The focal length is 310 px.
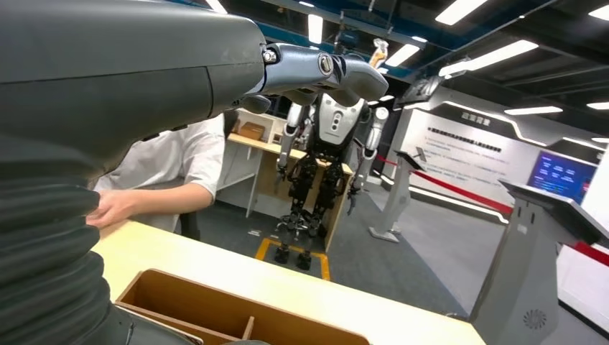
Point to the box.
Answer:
(216, 305)

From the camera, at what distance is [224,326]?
229 millimetres
